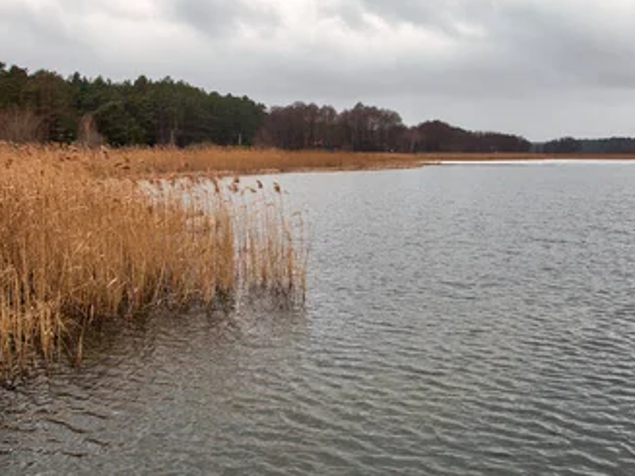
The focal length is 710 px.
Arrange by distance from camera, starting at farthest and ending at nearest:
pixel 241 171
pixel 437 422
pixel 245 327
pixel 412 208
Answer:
pixel 241 171, pixel 412 208, pixel 245 327, pixel 437 422

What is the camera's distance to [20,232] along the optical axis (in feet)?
41.0

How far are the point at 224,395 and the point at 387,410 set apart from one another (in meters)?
2.25

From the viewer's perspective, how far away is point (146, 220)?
49.7ft

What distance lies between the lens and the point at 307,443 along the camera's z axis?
784 cm

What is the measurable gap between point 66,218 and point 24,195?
0.88m

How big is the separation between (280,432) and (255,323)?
5352 mm

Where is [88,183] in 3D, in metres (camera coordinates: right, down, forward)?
(-4.69, -1.11, 15.36)

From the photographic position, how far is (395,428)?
8.20 metres

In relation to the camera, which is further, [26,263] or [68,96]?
[68,96]

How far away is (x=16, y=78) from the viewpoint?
239ft

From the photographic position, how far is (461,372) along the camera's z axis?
10216 millimetres

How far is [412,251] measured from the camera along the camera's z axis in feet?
72.3

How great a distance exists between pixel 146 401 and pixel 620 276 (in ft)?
41.7

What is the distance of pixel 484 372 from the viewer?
10.2m

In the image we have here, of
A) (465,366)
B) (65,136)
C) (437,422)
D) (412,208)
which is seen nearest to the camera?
(437,422)

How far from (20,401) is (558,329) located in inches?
339

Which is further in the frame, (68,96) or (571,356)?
(68,96)

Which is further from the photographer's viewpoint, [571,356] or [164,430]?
[571,356]

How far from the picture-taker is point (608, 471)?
6941mm

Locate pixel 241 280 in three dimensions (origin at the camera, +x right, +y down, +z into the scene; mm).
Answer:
(-1772, 1032, 17239)

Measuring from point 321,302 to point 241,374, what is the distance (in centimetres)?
478

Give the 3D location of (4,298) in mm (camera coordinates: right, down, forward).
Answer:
(-4503, 889, 10842)
